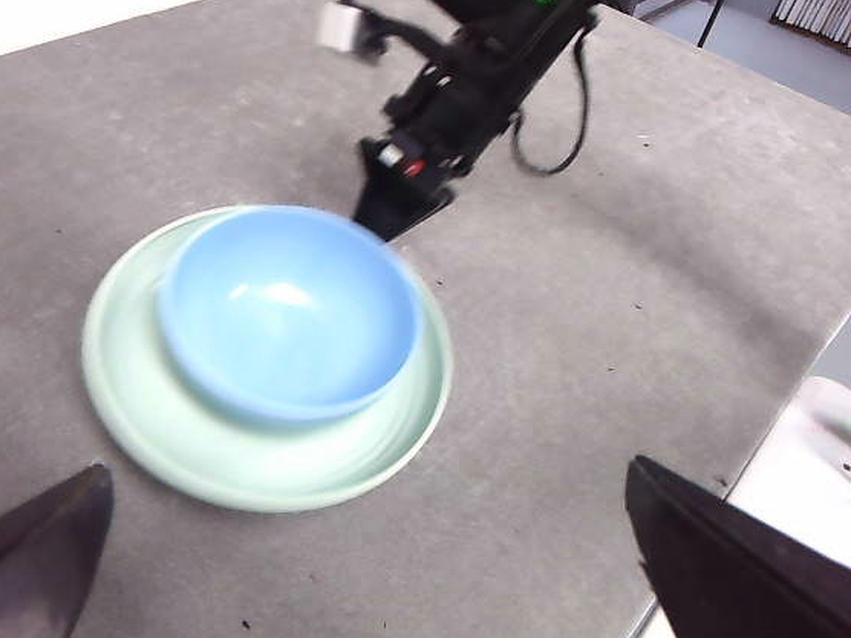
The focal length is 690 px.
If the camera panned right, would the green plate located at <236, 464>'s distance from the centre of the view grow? Yes.
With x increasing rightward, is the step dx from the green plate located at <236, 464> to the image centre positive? Yes.
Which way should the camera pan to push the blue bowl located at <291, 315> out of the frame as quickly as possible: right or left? Right.
